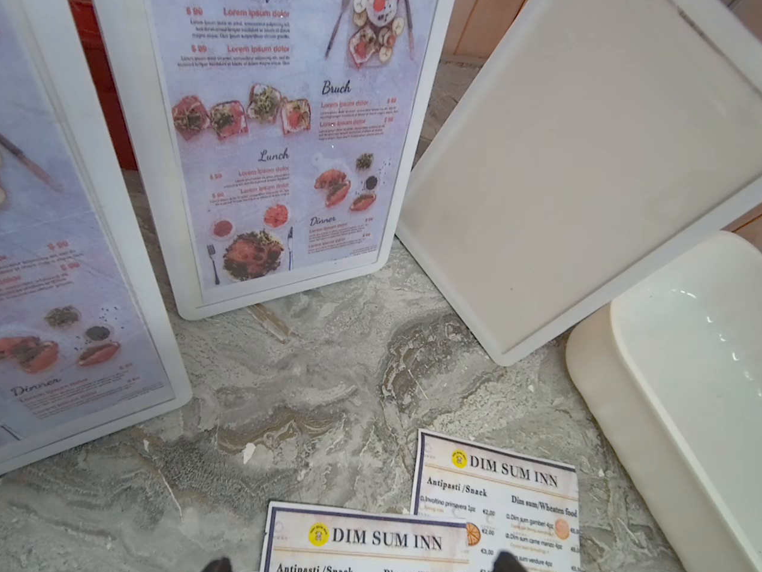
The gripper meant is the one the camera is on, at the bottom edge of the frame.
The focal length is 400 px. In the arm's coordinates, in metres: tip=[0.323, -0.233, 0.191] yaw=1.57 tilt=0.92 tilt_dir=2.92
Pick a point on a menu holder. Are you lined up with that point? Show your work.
Menu holder: pixel (277, 76)
Where the gripper would land if lowered straight down: (282, 550)
Gap right in the image ~ -0.032 m
Gap up in the image ~ 0.196 m
Image right, in the arm's axes = (cos(yaw), sin(yaw)) = (cos(1.57), sin(1.57)) = (0.001, 1.000)
Image up, in the arm's axes = (-sin(yaw), cos(yaw)) = (-1.000, 0.001)
Move = gap right * image right + gap up * image up = -0.032 * (0.001, 1.000) + 0.196 * (-1.000, 0.001) = (-0.196, -0.032) m
New position = tip + move = (0.323, -0.233) + (-0.196, -0.032) = (0.127, -0.265) m
Length of the move = sqrt((-0.196)**2 + (-0.032)**2) = 0.199 m
Lined up (within 0.02 m)? 0.199 >= 0.02, so no
